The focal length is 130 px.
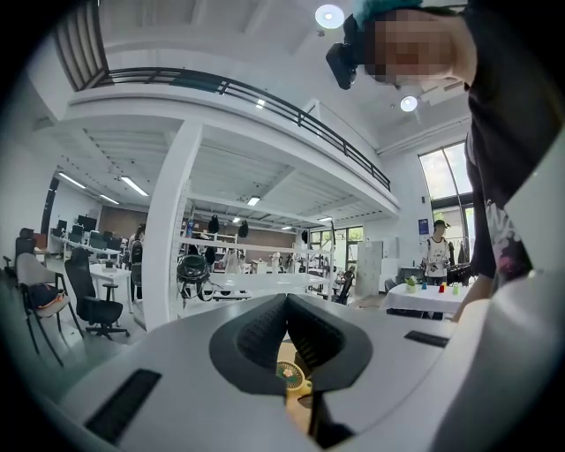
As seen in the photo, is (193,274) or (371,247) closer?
(193,274)

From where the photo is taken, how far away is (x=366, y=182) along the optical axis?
2480 mm

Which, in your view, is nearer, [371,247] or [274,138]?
[274,138]

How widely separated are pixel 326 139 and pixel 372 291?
14.793 feet

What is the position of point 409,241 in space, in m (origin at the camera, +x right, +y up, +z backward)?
(3.773, -0.422, -3.178)

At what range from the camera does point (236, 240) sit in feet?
17.534

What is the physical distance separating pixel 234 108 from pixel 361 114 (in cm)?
405.3

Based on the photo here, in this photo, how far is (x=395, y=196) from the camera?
365.0cm

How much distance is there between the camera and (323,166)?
6.106 feet

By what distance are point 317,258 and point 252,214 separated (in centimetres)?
518.9

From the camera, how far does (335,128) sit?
290.9 centimetres

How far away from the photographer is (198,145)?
1202 mm

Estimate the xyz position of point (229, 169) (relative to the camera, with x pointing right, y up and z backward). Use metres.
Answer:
(-1.082, 1.124, -2.370)

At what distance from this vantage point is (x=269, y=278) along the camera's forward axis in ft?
5.705

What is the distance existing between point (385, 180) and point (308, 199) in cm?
282.4

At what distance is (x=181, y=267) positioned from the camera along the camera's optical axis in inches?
41.50

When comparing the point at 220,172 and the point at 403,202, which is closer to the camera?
the point at 220,172

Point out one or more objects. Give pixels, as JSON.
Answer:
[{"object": "fan", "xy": [290, 375]}]
